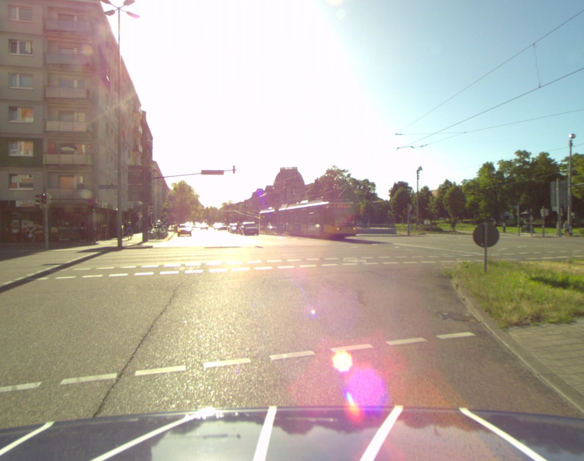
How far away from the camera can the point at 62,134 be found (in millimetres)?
29604

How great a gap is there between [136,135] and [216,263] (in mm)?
47089

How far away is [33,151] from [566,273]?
3561 cm

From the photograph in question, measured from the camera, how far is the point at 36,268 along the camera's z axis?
1316 centimetres

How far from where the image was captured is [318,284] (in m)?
8.96

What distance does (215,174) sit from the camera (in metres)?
33.6

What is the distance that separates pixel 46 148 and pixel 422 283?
32593 mm

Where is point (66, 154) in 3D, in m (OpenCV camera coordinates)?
(-18.67, -6.30, 29.61)

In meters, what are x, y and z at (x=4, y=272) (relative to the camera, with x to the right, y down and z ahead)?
(-9.91, 1.42, 12.32)

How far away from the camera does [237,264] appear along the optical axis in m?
13.2

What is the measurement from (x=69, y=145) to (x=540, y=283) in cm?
3494

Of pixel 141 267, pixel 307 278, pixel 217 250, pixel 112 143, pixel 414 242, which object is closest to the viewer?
pixel 307 278

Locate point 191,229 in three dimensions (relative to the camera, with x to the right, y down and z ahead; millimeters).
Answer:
(-13914, -172, 50242)

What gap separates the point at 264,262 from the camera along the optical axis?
13.6m

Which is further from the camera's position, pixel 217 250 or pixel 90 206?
pixel 90 206

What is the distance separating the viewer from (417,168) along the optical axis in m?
75.0

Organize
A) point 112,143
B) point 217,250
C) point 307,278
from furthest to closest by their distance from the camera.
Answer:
point 112,143 → point 217,250 → point 307,278

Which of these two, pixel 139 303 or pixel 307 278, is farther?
pixel 307 278

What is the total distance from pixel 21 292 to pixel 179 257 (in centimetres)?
732

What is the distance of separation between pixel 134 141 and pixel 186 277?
4685cm

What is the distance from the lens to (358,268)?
1147 cm

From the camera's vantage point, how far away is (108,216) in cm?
3604

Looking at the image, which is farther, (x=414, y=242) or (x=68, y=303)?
(x=414, y=242)
